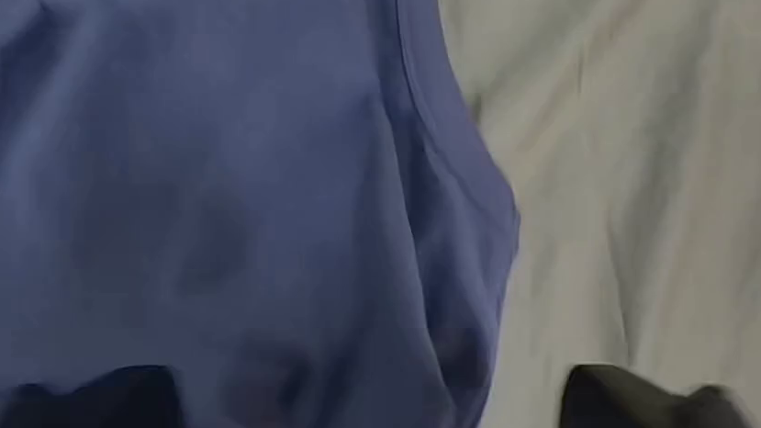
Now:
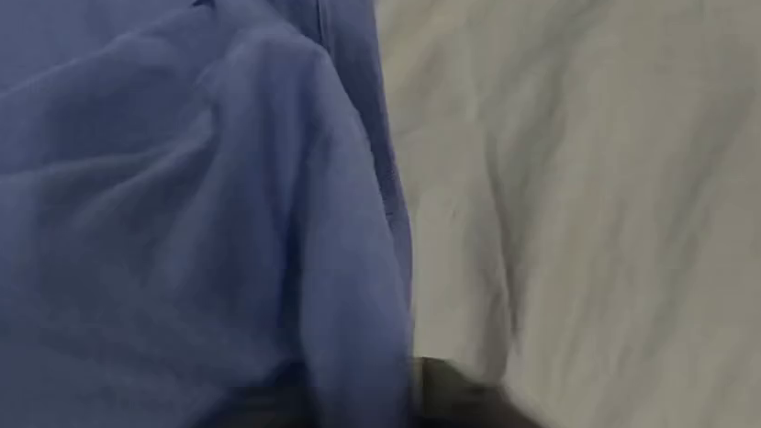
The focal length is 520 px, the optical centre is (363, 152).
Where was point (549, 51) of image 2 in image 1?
[645, 133]
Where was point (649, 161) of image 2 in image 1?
[722, 230]
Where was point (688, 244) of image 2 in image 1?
[750, 300]
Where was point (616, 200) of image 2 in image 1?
[698, 262]
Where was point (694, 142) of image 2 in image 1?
[756, 215]
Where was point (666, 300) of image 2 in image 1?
[734, 345]
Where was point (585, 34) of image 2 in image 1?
[672, 118]
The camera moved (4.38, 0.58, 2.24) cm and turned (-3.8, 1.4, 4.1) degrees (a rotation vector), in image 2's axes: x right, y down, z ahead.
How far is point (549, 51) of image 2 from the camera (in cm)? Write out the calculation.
Match in image 1: (645, 133)
Lens distortion: too large to triangulate
Depth by eye ≈ 16.9 cm
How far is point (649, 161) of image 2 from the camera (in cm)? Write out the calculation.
Match in image 1: (722, 230)
Lens distortion: too large to triangulate
Depth by eye ≈ 15.0 cm
